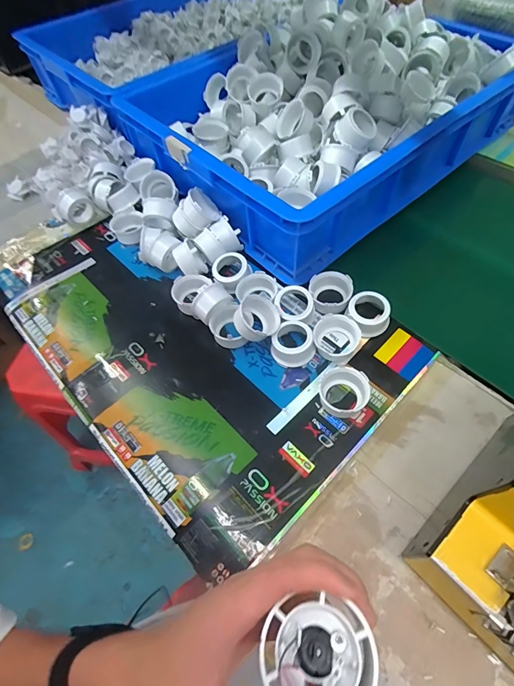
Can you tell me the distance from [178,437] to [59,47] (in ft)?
2.830

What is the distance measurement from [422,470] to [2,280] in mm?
601

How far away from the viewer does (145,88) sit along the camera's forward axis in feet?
1.872

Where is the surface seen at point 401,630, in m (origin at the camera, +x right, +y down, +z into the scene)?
(0.119, 0.236, 0.294)

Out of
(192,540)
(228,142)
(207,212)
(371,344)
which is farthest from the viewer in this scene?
(228,142)

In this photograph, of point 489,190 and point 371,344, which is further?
point 489,190

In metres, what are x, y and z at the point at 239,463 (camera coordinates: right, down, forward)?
(-0.018, 0.124, 0.369)

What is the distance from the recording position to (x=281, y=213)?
15.81 inches

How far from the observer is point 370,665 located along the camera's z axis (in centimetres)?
16.4

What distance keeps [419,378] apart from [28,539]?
1.132 meters

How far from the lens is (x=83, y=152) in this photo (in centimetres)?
60.5

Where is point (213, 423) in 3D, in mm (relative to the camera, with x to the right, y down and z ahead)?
(-49, 89, 395)

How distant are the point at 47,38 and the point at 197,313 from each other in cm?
72.0

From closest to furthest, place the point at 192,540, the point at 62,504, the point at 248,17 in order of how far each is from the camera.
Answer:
the point at 192,540, the point at 248,17, the point at 62,504

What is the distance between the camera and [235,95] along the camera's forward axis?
593 mm

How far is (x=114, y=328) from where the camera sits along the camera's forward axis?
46.8 centimetres

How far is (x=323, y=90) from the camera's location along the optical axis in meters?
0.515

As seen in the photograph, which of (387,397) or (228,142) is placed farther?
(228,142)

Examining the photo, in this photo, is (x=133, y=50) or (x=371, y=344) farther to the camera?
(x=133, y=50)

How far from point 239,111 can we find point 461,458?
57.4 cm

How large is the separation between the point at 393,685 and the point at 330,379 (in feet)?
0.844

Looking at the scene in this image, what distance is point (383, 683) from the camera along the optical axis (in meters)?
0.277

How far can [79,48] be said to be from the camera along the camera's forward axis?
2.569 feet
